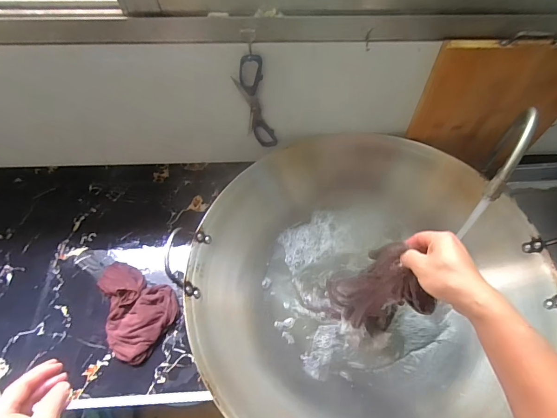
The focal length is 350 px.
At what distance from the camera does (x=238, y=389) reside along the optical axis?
513 millimetres

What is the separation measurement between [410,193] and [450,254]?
0.339 metres

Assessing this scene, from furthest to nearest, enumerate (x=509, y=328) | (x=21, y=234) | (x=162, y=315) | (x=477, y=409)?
(x=21, y=234)
(x=162, y=315)
(x=477, y=409)
(x=509, y=328)

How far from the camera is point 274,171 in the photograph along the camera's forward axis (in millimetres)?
704

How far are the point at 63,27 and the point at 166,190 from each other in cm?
40.4

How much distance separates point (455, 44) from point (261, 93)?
313 mm

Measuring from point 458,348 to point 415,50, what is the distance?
0.501m

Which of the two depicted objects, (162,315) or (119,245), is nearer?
(162,315)

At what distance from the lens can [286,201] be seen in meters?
0.721

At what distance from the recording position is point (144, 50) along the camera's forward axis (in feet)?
2.884

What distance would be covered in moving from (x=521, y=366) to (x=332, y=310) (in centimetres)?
36.1

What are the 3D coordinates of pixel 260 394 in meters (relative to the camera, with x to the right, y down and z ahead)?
(-0.027, 0.282, 0.531)

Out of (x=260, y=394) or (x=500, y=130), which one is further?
(x=500, y=130)

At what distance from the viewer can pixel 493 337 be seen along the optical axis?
1.105ft

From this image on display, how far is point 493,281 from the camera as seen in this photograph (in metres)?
0.612

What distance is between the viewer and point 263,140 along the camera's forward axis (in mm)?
688

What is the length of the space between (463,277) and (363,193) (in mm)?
386

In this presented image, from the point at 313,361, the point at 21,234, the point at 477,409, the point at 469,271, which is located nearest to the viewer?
the point at 469,271

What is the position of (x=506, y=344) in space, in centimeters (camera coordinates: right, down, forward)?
(22.3, 13.2, 32.6)

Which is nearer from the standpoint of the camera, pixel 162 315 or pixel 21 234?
pixel 162 315

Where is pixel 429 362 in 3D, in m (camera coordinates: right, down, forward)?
(0.262, 0.265, 0.586)

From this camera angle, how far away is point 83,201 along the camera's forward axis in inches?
30.76

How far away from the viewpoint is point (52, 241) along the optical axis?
74.1cm
